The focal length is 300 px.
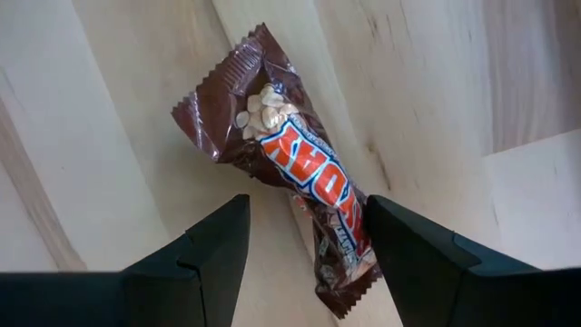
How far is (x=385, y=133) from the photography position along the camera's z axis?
0.384ft

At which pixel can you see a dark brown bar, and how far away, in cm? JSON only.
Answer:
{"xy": [290, 173], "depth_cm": 9.4}

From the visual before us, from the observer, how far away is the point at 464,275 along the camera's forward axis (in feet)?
0.198

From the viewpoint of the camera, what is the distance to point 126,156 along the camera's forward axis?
12.3 centimetres

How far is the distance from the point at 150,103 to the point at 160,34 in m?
0.027

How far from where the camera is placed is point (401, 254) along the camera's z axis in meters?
0.084

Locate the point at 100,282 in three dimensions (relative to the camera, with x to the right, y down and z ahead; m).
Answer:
(-0.022, 0.014, 0.034)

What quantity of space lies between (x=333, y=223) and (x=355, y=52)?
65mm

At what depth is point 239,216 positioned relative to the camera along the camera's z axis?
88 millimetres

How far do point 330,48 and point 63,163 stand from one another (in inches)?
4.78

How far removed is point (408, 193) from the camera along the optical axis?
0.394 ft

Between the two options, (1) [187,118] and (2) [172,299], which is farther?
(1) [187,118]

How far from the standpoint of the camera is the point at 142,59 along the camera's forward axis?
11.7cm

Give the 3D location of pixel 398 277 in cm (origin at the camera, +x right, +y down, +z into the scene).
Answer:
(3.2, 3.4, 8.7)

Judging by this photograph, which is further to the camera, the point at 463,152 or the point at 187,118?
the point at 463,152

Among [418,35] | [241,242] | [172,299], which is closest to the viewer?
[172,299]

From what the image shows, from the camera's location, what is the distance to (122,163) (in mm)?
124
